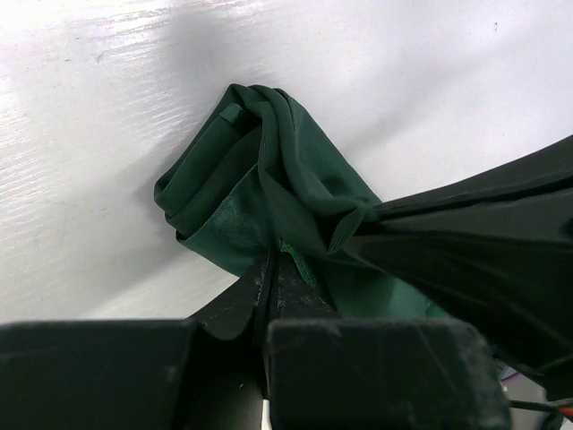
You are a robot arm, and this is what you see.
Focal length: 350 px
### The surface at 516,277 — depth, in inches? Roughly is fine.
4 in.

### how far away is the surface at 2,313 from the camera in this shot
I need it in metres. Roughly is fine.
0.13 m.

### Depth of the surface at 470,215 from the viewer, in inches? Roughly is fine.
4 in.

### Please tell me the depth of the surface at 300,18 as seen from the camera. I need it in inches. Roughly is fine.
6 in.

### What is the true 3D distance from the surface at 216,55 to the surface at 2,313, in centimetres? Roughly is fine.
13 cm.

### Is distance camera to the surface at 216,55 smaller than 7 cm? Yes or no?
No.

